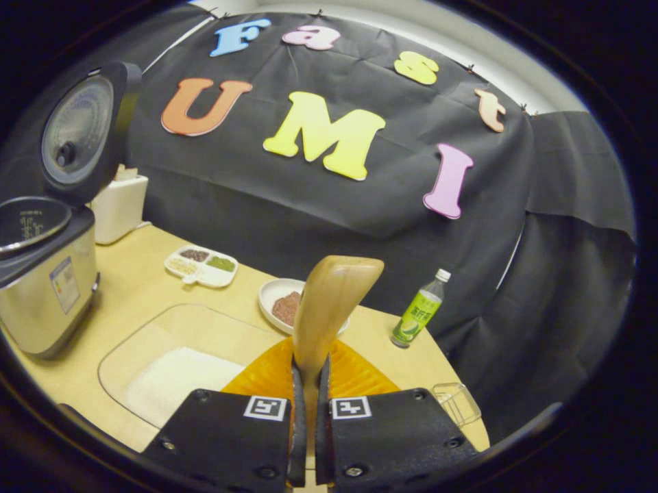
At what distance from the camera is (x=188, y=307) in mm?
306

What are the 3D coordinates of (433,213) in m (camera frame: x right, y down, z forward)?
(0.370, -0.130, 0.707)

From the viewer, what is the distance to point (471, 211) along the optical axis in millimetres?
705

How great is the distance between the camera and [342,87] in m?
0.593

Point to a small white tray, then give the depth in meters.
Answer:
(201, 266), 0.431 meters

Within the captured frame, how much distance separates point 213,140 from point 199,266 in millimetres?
461

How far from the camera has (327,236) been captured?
0.707m

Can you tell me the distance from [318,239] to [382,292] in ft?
1.026

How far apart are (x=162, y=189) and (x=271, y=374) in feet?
2.459

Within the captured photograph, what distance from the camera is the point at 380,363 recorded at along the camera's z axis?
0.360 metres

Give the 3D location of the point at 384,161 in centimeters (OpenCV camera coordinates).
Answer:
(19.3, -32.0, 67.3)

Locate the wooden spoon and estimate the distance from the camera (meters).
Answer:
(328, 307), 0.091 meters

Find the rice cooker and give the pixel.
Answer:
(35,281)

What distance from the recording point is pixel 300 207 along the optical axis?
0.680m

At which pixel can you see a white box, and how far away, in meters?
[120,204], 0.329 meters

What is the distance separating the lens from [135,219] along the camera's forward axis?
1.385 ft

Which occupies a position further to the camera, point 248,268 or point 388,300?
point 388,300

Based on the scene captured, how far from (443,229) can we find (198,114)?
0.959m

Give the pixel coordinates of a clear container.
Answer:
(142, 342)

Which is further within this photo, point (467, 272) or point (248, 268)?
point (467, 272)

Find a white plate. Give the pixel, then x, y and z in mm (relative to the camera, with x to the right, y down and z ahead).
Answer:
[279,301], at (-99, 129, 432)

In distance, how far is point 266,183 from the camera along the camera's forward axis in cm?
64.4

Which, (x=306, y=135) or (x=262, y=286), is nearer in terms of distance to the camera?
(x=262, y=286)
